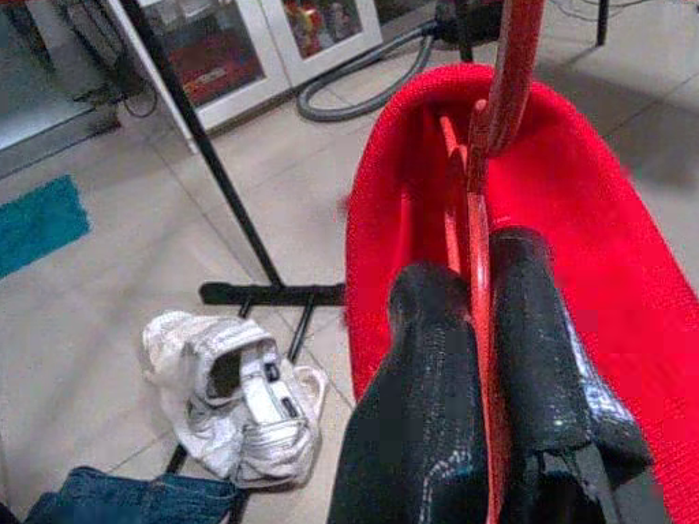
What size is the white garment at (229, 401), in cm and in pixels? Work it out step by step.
True size ≈ 25.1 cm
Endpoints: (221, 477), (239, 318)
Size in the image = √((239 - 221)² + (477 - 318)²) = 160 px
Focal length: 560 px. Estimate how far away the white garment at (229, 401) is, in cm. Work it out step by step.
Distance from the camera = focal length × true size / size in the image = 560 × 25.1 / 160 = 87.8 cm
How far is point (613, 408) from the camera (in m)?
0.064
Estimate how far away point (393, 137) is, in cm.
14.8
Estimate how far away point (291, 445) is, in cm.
81.5
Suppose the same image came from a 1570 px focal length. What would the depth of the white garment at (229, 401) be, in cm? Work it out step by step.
Distance from the camera = focal length × true size / size in the image = 1570 × 25.1 / 160 = 246.3 cm
